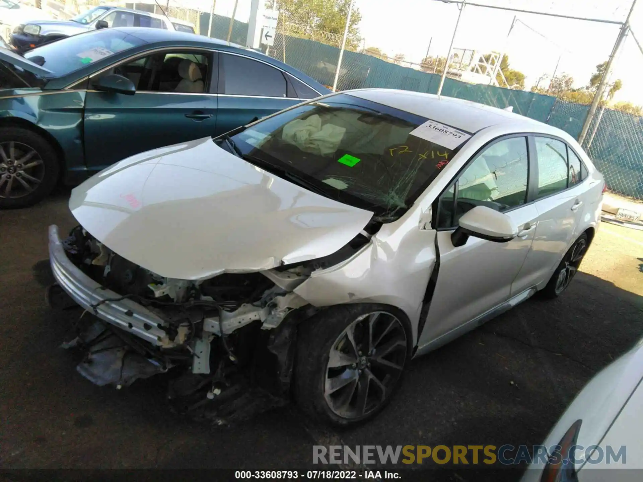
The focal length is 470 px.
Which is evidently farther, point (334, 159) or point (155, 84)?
point (155, 84)

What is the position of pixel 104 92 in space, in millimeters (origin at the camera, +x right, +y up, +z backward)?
(-1989, 1362, -4273)

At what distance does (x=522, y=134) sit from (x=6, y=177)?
4.19 m

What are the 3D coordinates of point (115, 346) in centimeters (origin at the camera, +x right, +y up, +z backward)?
(-101, -52, -229)

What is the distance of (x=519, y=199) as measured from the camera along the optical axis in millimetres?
3205

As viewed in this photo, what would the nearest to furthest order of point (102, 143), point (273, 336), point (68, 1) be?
point (273, 336) < point (102, 143) < point (68, 1)

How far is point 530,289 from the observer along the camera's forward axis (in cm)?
391

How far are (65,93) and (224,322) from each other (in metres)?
3.20

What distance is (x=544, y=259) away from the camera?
146 inches

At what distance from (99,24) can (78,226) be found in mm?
5467

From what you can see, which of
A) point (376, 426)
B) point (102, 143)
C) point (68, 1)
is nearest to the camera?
point (376, 426)

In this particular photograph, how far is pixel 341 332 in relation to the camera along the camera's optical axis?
226 centimetres

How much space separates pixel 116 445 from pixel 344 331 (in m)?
1.19

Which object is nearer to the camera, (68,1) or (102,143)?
(102,143)

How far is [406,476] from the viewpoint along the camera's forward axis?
2.39 metres

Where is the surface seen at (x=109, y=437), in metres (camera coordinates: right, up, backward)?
(-1.01, -0.94, -2.21)

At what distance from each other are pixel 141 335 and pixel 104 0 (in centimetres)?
3253

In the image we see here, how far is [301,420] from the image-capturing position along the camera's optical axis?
2.53 meters

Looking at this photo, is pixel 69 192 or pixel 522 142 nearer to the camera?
pixel 522 142

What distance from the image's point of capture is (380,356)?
2.53 metres

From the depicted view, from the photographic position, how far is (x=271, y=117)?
3623 mm

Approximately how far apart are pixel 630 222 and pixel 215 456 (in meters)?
9.42

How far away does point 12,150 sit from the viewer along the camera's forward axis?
13.0ft
